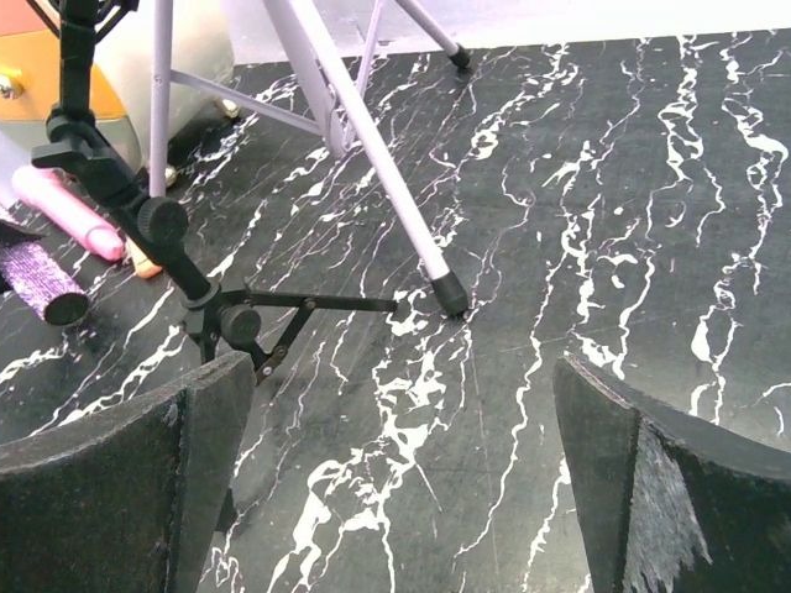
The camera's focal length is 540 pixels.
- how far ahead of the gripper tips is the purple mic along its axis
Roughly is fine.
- 8 in
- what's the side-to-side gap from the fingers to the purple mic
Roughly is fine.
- 12 in left
